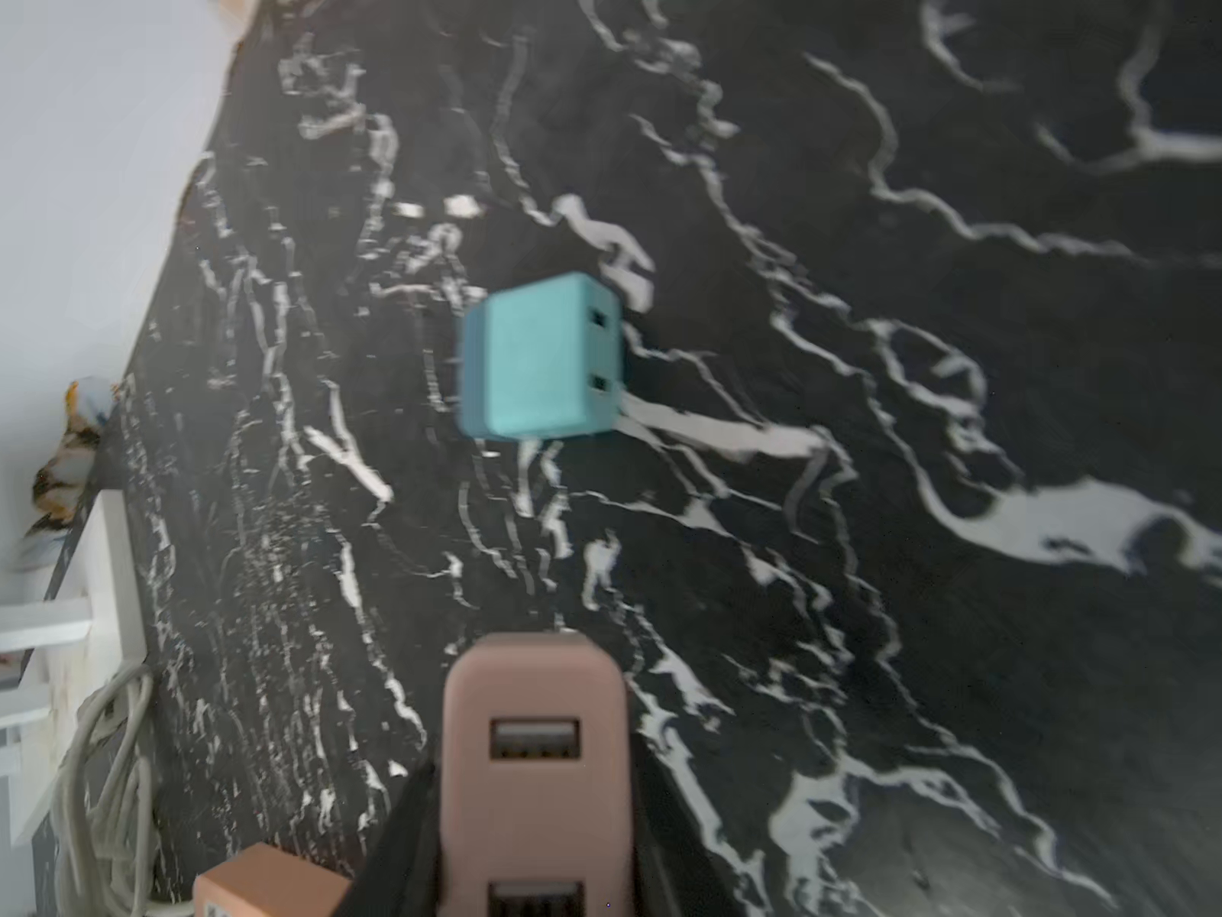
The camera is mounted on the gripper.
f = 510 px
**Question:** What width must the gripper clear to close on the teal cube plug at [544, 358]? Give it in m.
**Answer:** A grasp on the teal cube plug at [544, 358] requires a jaw opening of about 0.052m.

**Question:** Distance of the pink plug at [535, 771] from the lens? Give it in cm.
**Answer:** The z-distance from the camera to the pink plug at [535, 771] is 7.2cm.

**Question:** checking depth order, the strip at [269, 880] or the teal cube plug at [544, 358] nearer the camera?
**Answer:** The strip at [269, 880] and the teal cube plug at [544, 358] differ in depth, and the closer of them is the teal cube plug.

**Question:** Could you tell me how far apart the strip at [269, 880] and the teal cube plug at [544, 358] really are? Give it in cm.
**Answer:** The distance separating the strip at [269, 880] and the teal cube plug at [544, 358] is roughly 26.5cm.

